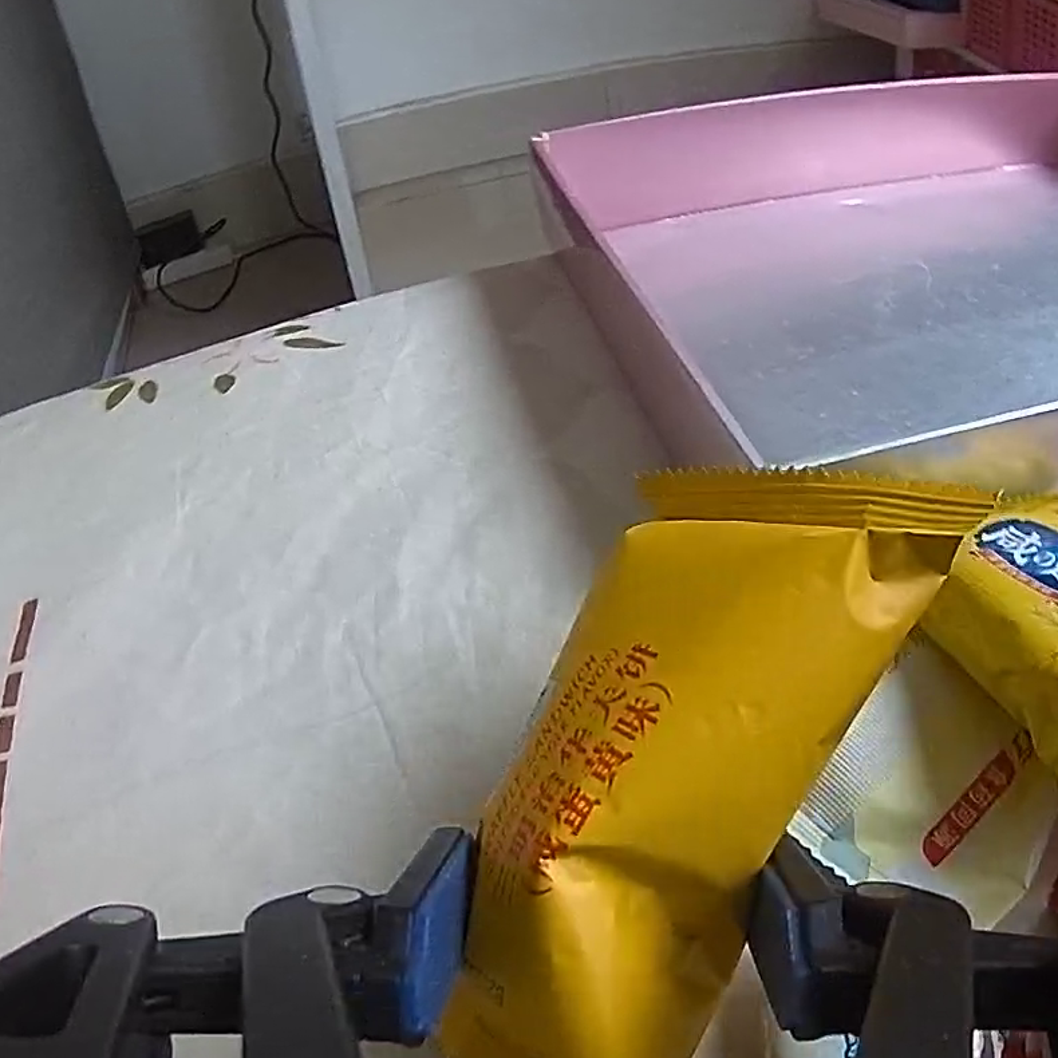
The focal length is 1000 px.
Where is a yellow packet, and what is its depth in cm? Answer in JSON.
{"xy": [735, 631], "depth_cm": 13.0}
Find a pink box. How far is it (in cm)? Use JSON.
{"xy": [974, 280], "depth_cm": 31.2}
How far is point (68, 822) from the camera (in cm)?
20.4
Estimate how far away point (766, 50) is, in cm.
109.4
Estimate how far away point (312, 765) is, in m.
0.211
